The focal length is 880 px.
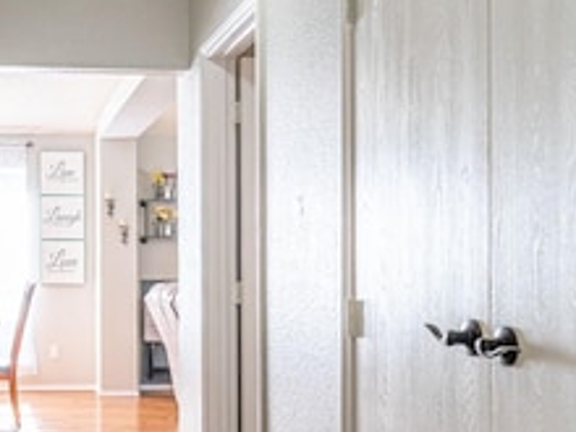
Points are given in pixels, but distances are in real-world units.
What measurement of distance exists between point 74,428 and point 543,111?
5482 millimetres

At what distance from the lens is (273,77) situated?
2965 mm

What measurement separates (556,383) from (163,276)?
7.20 meters

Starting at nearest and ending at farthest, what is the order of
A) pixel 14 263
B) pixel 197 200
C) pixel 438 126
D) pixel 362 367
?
1. pixel 438 126
2. pixel 362 367
3. pixel 197 200
4. pixel 14 263

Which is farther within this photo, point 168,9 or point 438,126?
point 168,9

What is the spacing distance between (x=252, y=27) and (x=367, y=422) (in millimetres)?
1759

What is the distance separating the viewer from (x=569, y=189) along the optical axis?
1.42 meters

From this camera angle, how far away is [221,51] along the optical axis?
3787 mm

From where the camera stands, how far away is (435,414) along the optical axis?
181 cm

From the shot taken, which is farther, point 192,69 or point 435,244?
point 192,69

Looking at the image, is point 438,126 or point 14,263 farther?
point 14,263

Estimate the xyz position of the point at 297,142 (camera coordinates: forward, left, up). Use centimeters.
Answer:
(273, -1, 22)

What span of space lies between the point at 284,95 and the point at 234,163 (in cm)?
107

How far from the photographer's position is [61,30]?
4002 mm

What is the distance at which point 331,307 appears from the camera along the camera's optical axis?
2.41 m

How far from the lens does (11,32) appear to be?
12.9 feet

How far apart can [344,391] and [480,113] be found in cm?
87

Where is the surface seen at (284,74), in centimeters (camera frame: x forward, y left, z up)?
(285, 3, 44)

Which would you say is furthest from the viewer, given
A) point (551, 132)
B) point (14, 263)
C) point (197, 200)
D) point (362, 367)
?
point (14, 263)

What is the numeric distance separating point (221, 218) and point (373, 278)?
69.7 inches

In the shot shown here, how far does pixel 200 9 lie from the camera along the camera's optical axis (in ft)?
13.1

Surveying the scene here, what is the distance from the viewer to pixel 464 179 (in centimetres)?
173

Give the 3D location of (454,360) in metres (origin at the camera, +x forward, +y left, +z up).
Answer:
(1.75, -0.30, -0.27)
